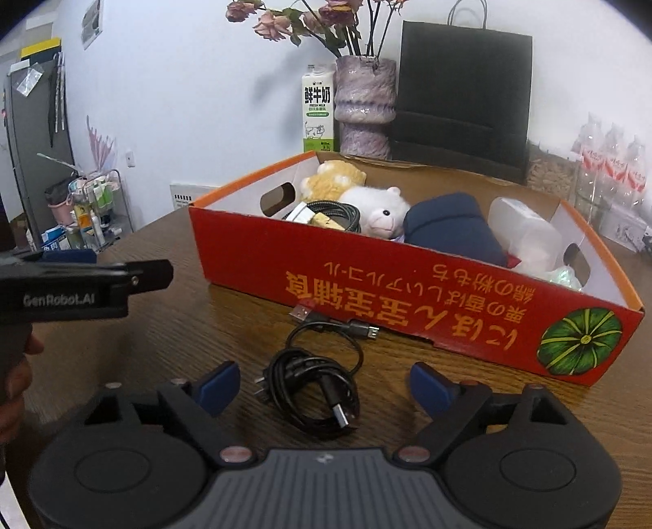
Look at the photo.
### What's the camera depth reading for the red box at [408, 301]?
17.5 centimetres

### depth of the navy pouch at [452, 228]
20.5 centimetres

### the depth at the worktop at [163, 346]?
19.5 centimetres

